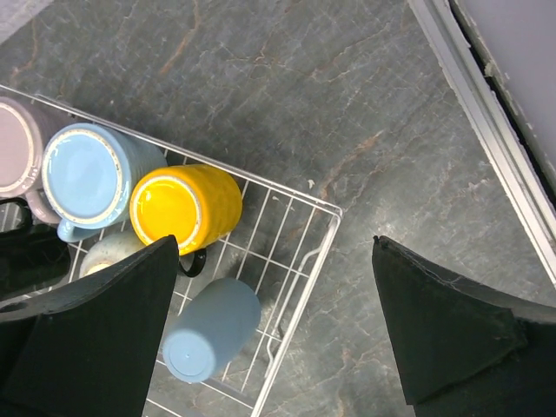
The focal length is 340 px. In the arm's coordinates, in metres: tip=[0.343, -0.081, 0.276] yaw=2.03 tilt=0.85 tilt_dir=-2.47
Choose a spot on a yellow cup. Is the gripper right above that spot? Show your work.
Yellow cup: at (186, 201)
Going straight down, the gripper lands at: (325, 209)
Gap right in the image: about -0.112 m
Gap up in the image: about 0.013 m
Image right, in the arm's axes = (cos(yaw), sin(yaw)) = (cos(2.03), sin(2.03)) = (-0.443, 0.896)
Image up, in the arm's axes = (-sin(yaw), cos(yaw)) = (-0.896, -0.443)
Move = gap right * image right + gap up * image up = -0.112 * (-0.443, 0.896) + 0.013 * (-0.896, -0.443) = (0.038, -0.106) m
New position = tip + move = (0.343, -0.081) + (0.038, -0.106) = (0.381, -0.187) m
Length of the move = sqrt(0.038^2 + (-0.106)^2) = 0.113 m
Lined up (within 0.02 m)? 0.113 >= 0.02, so no
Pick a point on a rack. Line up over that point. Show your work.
Rack: at (276, 249)
Going straight down, the gripper lands at: (325, 209)
Gap right in the image: about -0.061 m
Gap up in the image: about -0.052 m
Image right, in the arm's axes = (cos(yaw), sin(yaw)) = (cos(2.03), sin(2.03)) = (-0.443, 0.896)
Image up, in the arm's axes = (-sin(yaw), cos(yaw)) = (-0.896, -0.443)
Move = gap right * image right + gap up * image up = -0.061 * (-0.443, 0.896) + (-0.052) * (-0.896, -0.443) = (0.074, -0.032) m
New position = tip + move = (0.343, -0.081) + (0.074, -0.032) = (0.417, -0.113) m
Length of the move = sqrt(0.074^2 + (-0.032)^2) = 0.081 m
Lined up before moving (within 0.02 m)? 0.081 >= 0.02, so no
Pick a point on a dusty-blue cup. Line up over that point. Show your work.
Dusty-blue cup: at (217, 323)
Going straight down, the gripper lands at: (325, 209)
Gap right in the image: about -0.088 m
Gap up in the image: about -0.099 m
Image right, in the arm's axes = (cos(yaw), sin(yaw)) = (cos(2.03), sin(2.03)) = (-0.443, 0.896)
Image up, in the arm's axes = (-sin(yaw), cos(yaw)) = (-0.896, -0.443)
Move = gap right * image right + gap up * image up = -0.088 * (-0.443, 0.896) + (-0.099) * (-0.896, -0.443) = (0.128, -0.035) m
New position = tip + move = (0.343, -0.081) + (0.128, -0.035) = (0.471, -0.116) m
Length of the move = sqrt(0.128^2 + (-0.035)^2) = 0.133 m
Lined up before moving (within 0.02 m)? 0.133 >= 0.02, so no
